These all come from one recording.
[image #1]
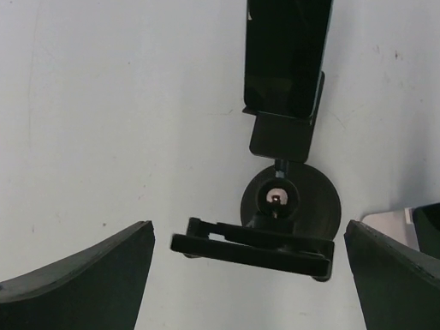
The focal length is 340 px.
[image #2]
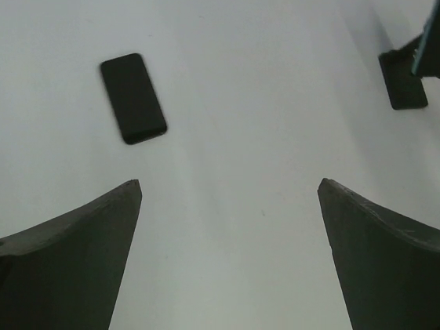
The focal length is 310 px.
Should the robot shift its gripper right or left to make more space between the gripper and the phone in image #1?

left

